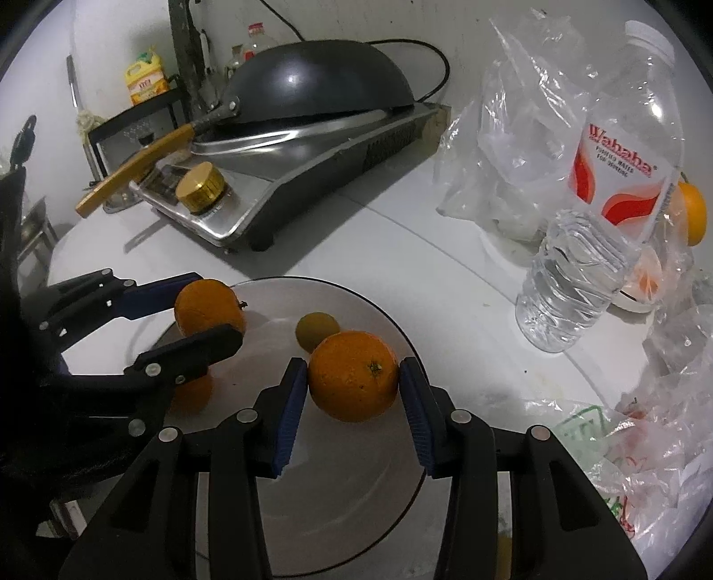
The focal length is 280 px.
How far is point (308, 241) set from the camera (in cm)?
25.5

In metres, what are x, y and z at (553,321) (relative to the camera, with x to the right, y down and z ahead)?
(0.134, 0.020, 0.146)

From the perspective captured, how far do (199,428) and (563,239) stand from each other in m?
0.242

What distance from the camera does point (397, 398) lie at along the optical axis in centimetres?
13.3

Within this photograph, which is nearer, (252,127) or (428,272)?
(428,272)

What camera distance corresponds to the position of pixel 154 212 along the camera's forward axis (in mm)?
348

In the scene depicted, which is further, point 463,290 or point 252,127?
point 252,127

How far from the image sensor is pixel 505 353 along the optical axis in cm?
16.6

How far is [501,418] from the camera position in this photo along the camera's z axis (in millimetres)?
133

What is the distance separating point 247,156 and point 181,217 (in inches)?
3.34

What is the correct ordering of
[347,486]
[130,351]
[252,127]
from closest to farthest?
[347,486] → [130,351] → [252,127]

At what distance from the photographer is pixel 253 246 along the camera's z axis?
0.795 ft

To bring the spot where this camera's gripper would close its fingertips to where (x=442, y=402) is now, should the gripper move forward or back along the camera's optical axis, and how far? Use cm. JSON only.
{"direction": "back", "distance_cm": 4.4}

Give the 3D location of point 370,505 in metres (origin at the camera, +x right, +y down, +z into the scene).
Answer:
(0.009, 0.101, 0.101)

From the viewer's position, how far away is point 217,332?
0.113 metres

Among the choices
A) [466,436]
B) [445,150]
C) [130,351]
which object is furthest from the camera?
[445,150]

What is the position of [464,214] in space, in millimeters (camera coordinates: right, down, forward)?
(118, -82, 266)

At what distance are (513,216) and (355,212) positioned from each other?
161 mm

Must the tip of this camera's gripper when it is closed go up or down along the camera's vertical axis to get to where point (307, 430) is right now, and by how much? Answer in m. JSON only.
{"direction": "down", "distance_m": 0.040}

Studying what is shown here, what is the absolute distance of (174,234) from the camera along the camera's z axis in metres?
0.291

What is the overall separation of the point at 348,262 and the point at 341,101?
0.622 ft

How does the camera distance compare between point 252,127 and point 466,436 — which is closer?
point 466,436

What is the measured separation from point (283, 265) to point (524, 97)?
9.50 inches

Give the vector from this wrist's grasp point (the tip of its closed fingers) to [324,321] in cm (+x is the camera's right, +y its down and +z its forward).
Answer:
(-1.7, -1.9, 3.0)

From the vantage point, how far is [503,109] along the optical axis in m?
0.163

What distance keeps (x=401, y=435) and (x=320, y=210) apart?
0.780 ft

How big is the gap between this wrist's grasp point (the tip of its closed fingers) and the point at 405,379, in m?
0.031
